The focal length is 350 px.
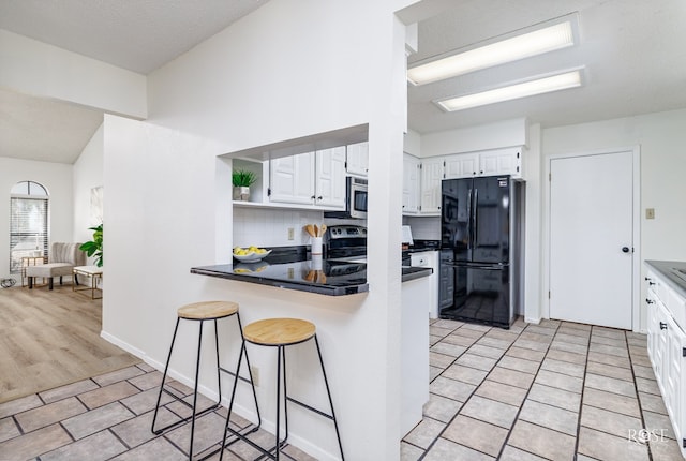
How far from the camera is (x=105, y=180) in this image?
11.5 feet

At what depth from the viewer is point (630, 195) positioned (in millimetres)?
3984

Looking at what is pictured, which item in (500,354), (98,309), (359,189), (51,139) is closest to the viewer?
(500,354)

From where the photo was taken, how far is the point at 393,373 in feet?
5.22

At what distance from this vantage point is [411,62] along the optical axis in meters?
2.69

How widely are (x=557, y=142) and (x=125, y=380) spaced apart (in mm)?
5225

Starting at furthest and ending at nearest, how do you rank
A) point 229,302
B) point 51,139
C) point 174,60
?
point 51,139 > point 174,60 > point 229,302

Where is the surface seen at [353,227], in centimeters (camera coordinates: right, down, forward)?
(12, -3, 422)

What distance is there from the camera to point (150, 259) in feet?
9.55

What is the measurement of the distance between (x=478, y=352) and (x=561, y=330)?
1.44 meters

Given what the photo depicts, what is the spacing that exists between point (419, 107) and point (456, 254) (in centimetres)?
181

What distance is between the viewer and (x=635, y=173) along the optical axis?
3949mm

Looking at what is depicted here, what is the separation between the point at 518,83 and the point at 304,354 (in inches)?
111

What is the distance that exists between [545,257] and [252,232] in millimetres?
3689

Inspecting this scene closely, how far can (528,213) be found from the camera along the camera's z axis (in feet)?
14.5

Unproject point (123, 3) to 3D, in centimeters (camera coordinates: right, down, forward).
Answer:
(-126, -130, 201)

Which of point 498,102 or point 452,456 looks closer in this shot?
point 452,456

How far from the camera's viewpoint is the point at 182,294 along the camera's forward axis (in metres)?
2.61

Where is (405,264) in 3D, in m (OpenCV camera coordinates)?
(0.75, 0.40, 4.17)

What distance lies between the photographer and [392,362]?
158 centimetres

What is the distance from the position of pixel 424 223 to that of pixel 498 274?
155 cm

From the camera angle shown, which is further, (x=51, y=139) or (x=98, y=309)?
(x=51, y=139)

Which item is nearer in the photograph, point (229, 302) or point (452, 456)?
point (452, 456)
